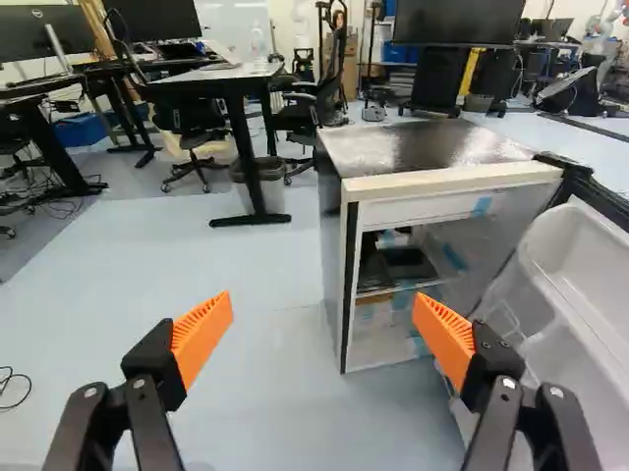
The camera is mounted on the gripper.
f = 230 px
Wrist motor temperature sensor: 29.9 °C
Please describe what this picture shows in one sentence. The picture shows a workshop or office space with desks, monitors and chairs, seen from behind a pair of gripper fingers.
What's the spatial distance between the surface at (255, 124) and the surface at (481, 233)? 3796 mm.
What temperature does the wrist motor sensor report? The wrist motor sensor reports a temperature of 29.9 °C.
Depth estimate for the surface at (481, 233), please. 673 mm.
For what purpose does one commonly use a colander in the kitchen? A colander is commonly used to drain water from foods such as pasta or washed vegetables.
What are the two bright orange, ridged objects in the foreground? They are the fingers of a gripper.
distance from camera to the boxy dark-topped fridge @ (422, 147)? 530 mm.
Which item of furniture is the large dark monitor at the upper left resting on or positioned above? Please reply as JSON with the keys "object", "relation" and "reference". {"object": "monitor", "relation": "above", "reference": "desk"}
